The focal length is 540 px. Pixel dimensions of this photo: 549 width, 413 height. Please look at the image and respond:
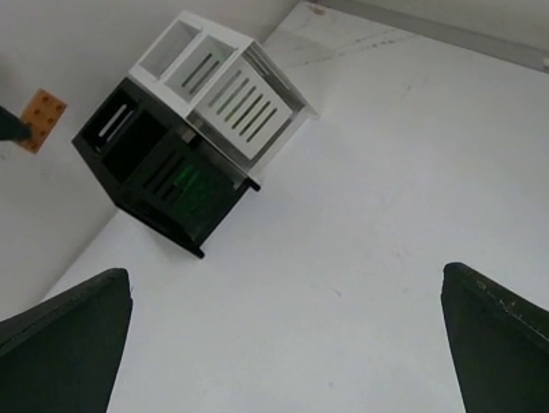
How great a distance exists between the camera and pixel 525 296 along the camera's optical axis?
0.39m

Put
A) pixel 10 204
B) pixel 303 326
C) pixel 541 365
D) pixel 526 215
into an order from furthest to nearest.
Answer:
pixel 10 204
pixel 303 326
pixel 526 215
pixel 541 365

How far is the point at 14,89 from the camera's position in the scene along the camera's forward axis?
66.4 centimetres

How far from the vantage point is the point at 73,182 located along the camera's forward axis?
75.2 centimetres

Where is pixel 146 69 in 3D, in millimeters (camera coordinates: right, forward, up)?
(-158, 678, 170)

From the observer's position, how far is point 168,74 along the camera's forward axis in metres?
0.61

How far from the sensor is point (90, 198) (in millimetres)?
775

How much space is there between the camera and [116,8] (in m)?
0.68

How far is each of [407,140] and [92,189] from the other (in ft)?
1.50

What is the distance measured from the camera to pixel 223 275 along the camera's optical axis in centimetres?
59.1

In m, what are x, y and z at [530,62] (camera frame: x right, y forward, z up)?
(0.245, 0.501, 0.138)

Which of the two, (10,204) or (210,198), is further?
(10,204)

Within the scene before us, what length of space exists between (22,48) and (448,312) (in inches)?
25.50

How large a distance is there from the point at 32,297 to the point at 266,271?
1.395 ft

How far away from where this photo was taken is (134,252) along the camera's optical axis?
0.71m

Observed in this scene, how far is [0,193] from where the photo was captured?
71.0cm

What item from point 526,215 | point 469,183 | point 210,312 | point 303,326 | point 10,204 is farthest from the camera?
point 10,204

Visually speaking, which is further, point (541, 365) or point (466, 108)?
point (466, 108)

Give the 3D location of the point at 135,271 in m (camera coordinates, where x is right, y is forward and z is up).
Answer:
(-0.174, 0.690, -0.082)

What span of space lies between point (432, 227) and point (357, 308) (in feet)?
0.32

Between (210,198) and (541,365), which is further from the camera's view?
(210,198)

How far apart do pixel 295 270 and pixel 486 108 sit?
0.24 metres
